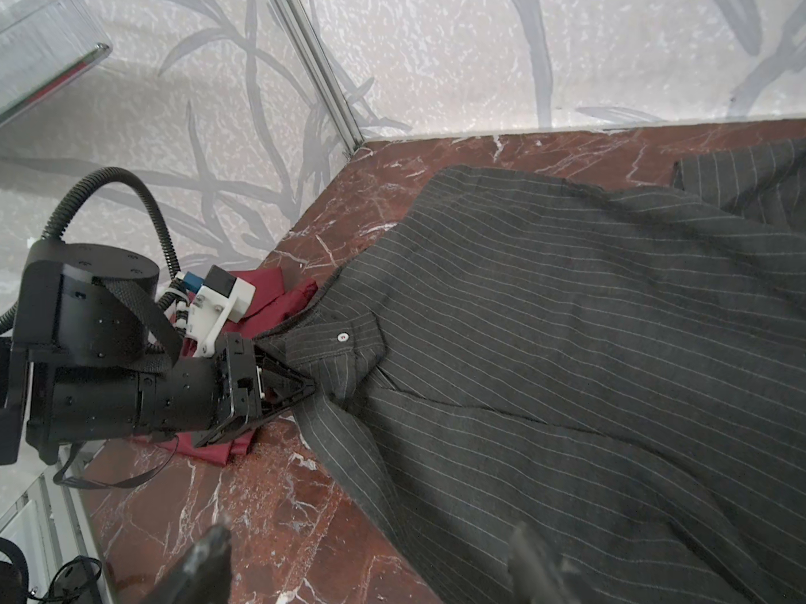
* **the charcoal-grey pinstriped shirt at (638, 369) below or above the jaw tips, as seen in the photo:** above
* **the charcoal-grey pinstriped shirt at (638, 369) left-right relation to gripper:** right
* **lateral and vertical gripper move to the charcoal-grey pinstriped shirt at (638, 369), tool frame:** right by 8.2 inches, down by 2.9 inches
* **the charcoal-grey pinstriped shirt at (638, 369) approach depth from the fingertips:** 7.1 inches
